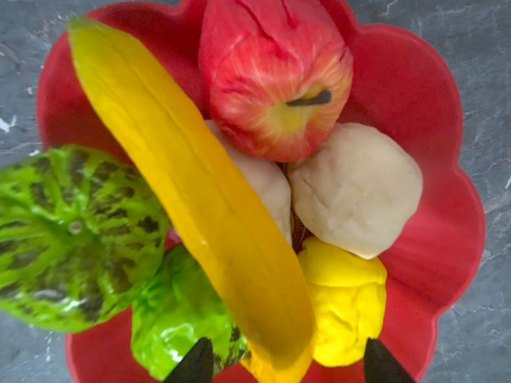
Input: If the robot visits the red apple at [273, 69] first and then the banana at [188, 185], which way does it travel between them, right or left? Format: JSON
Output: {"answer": "left"}
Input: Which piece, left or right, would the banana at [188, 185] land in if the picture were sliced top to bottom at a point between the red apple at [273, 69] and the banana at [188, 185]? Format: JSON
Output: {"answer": "left"}
